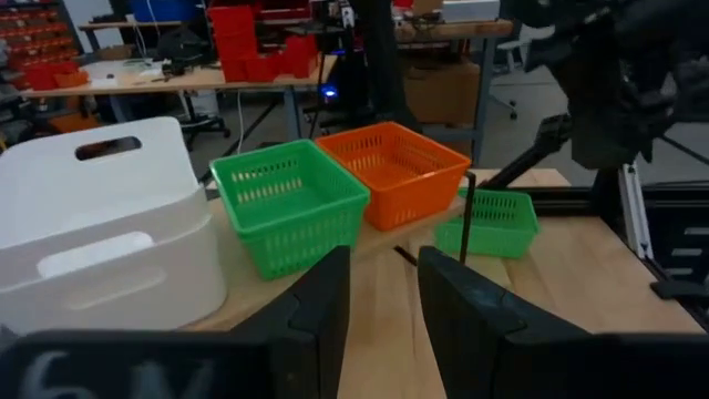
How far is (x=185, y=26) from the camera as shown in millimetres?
3219

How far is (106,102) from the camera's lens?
10.866ft

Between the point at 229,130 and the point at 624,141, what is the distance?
3.630m

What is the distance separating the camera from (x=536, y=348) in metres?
0.053

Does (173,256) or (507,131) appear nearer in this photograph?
(173,256)

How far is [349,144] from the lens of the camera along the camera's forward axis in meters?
0.450

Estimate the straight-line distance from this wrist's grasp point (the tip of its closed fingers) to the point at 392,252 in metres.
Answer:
0.460

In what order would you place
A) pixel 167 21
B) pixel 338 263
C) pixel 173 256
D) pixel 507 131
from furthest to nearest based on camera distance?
pixel 167 21
pixel 507 131
pixel 173 256
pixel 338 263

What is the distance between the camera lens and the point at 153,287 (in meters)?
0.238

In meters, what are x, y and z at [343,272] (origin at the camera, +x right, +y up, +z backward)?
(-0.003, -0.017, -0.086)

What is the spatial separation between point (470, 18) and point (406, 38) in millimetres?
353

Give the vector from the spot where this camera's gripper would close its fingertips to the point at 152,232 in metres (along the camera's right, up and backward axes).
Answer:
(-0.137, 0.001, -0.111)

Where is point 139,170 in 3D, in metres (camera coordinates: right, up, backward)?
(-0.223, 0.034, -0.364)

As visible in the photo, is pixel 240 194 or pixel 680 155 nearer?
pixel 240 194

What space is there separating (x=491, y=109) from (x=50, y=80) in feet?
12.015

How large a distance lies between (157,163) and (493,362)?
38.4cm

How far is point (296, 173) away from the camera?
427mm

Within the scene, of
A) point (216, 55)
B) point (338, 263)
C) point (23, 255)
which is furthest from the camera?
point (216, 55)

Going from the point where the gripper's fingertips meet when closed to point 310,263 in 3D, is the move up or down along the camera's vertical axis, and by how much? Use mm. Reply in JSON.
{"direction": "down", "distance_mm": 34}

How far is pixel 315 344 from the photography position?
5.6 centimetres

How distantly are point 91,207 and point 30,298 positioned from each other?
0.175 metres

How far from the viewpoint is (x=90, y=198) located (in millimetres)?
349

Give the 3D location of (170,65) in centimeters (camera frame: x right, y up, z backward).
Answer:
(-124.8, 91.5, -237.7)

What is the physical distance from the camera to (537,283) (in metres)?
0.492

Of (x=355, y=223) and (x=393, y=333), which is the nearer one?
(x=355, y=223)

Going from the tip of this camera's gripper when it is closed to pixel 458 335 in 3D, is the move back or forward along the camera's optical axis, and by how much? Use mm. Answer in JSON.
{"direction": "back", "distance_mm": 32}

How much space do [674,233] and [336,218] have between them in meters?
0.645
